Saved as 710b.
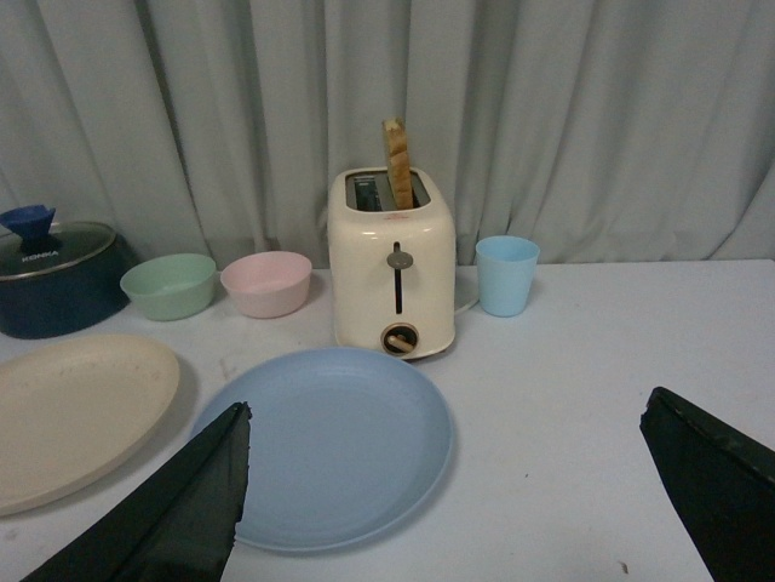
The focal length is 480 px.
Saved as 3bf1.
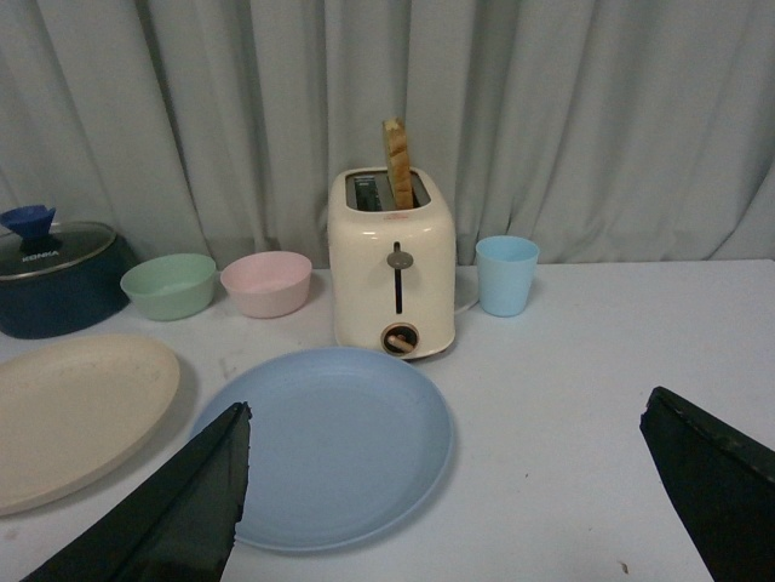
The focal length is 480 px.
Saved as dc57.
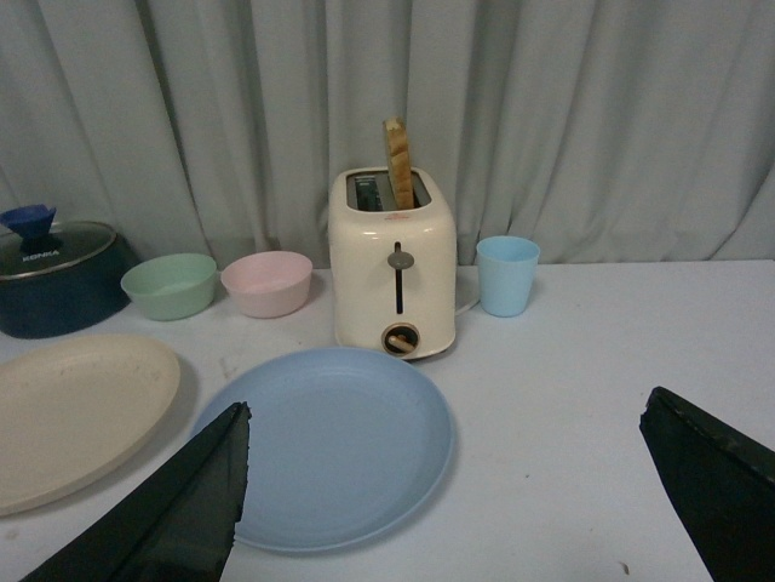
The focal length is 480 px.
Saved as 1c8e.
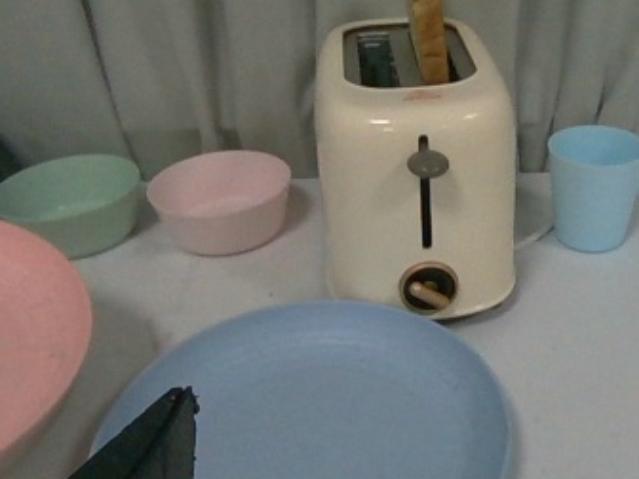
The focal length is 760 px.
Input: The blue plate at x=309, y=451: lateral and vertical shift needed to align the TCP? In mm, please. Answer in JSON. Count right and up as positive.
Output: {"right_mm": -68, "up_mm": -258}
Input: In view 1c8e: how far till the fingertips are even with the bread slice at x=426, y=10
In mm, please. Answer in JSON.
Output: {"result_mm": 434}
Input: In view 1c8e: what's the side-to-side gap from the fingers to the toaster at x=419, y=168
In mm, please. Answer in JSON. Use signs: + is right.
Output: {"right_mm": -6}
